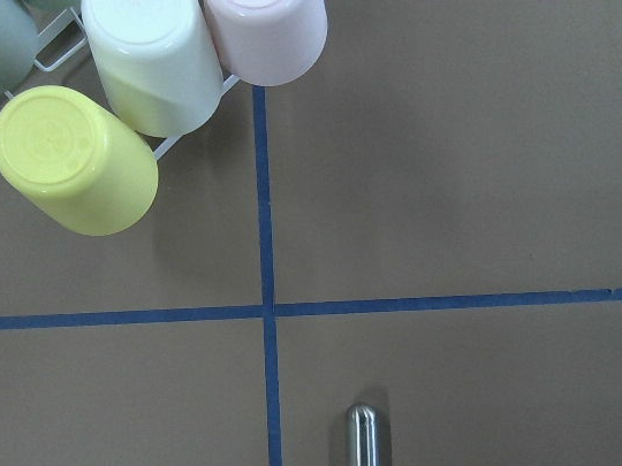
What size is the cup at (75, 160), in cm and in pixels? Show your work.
Real size ≈ 9.3 cm
Edges: (6, 106), (142, 214)
Size in pixels = √((142 - 6)² + (214 - 106)²) = 174 px
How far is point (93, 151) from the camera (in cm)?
26.2
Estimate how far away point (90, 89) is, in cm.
41.6
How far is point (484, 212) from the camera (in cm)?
41.5
